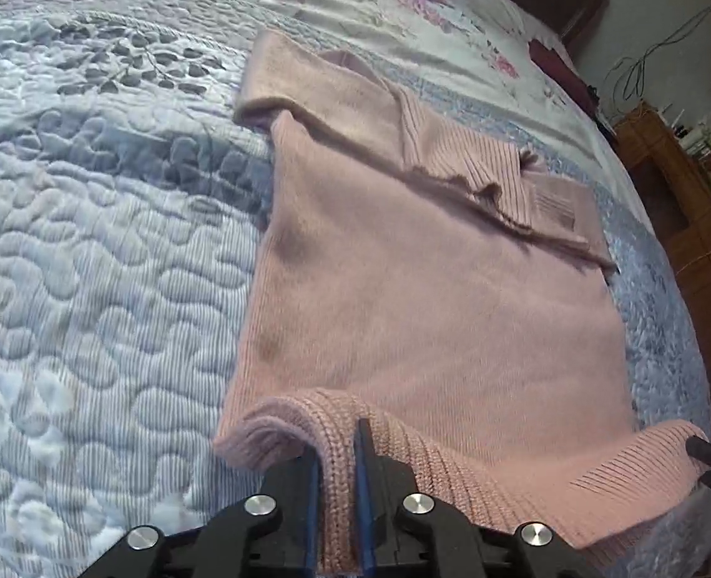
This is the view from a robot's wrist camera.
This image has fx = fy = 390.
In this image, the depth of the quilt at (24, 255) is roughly 142 millimetres.
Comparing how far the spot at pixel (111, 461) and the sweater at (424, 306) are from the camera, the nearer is the spot at pixel (111, 461).
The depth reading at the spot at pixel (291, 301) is 206 millimetres.
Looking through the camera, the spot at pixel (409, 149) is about 350 millimetres away.
